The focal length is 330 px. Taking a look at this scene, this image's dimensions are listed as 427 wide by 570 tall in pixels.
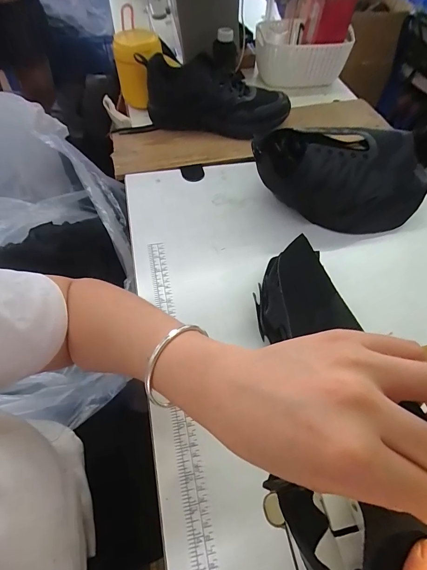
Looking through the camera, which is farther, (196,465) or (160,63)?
(160,63)

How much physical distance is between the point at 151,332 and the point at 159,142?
487 millimetres

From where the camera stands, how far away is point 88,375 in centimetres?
40.8

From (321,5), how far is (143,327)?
0.84 metres

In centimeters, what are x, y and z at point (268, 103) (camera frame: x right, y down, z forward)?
(10.1, -33.5, 61.1)

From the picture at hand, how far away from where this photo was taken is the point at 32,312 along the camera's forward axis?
26.3cm

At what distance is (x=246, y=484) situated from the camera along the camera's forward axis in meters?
0.33

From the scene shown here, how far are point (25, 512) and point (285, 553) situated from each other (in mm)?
227

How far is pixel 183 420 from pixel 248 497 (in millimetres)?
96

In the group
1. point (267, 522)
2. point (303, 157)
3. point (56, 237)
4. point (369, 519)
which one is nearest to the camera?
point (369, 519)

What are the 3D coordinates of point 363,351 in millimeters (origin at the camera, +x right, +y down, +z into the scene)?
(75, 33, 165)

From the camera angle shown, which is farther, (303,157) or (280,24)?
(280,24)

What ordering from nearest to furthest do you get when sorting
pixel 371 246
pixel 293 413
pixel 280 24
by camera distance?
pixel 293 413 → pixel 371 246 → pixel 280 24

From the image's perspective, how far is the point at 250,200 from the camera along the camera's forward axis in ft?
1.81

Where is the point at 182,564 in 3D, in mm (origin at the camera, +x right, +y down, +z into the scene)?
(-27, 247, 293)

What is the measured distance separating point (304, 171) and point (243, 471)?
37.6 centimetres

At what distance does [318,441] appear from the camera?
14.0 centimetres

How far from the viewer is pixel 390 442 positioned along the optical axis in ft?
0.44

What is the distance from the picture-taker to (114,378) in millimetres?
471

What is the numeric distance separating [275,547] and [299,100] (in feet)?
2.67

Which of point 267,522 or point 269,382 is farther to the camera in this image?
point 267,522

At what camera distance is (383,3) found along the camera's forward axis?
166.9cm

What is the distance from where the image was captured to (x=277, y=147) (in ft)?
1.51
